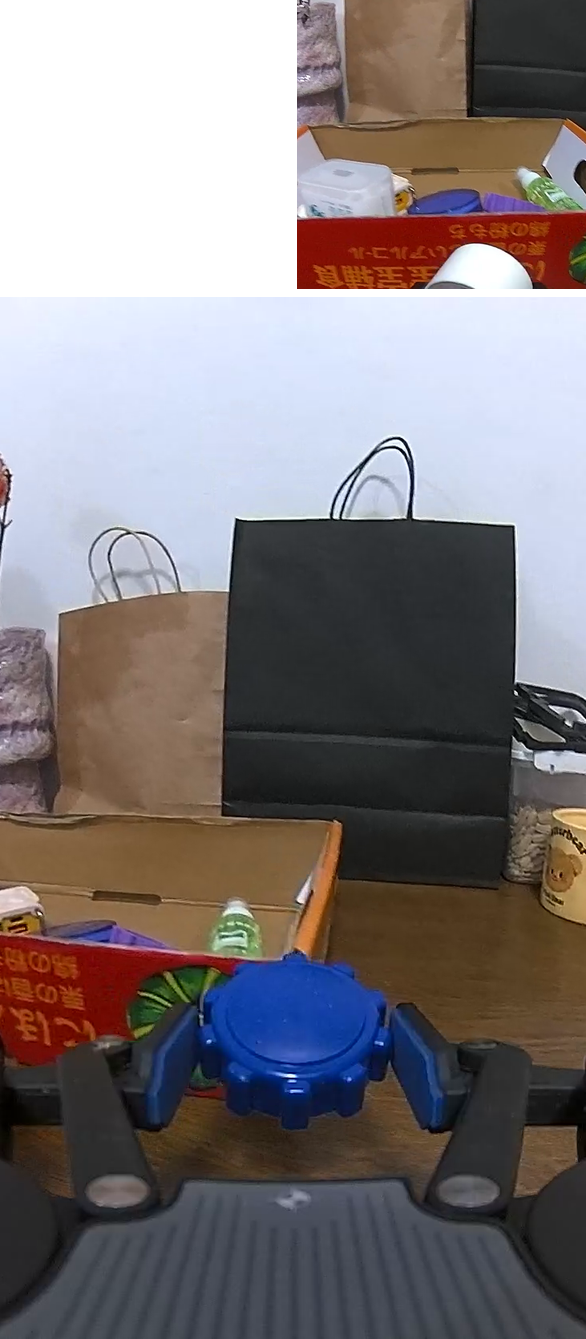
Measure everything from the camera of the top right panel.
I want to know how far the translucent white plastic container @ (343,191) is from the camera. Measure in inches.

7.9 inches

Is the white cap @ (528,176) more distant from the camera than 8 inches? Write 1 for yes and 0 for no.

1

For this image, determine the depth of the spot at (516,11). Measure in inches.

18.3 inches

